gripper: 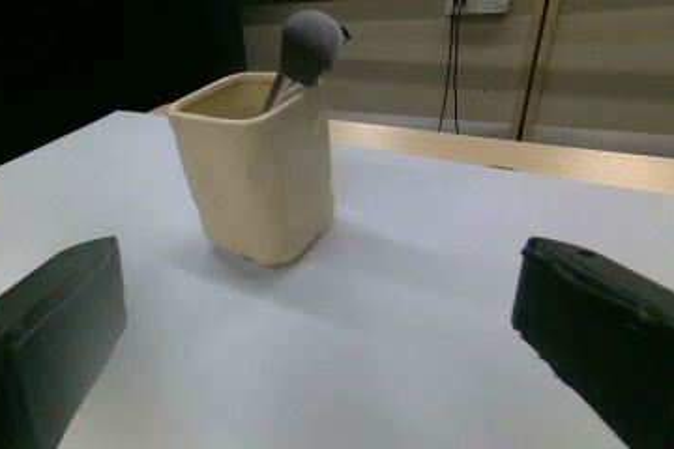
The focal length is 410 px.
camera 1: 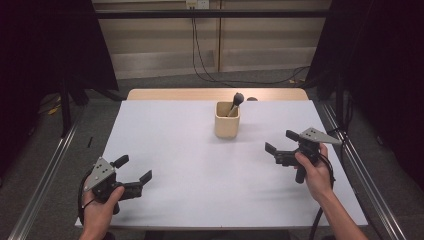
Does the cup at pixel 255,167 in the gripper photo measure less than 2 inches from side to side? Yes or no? no
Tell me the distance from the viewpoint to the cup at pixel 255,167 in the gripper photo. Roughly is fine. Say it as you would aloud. nine inches
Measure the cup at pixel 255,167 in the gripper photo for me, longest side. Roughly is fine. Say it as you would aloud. five inches
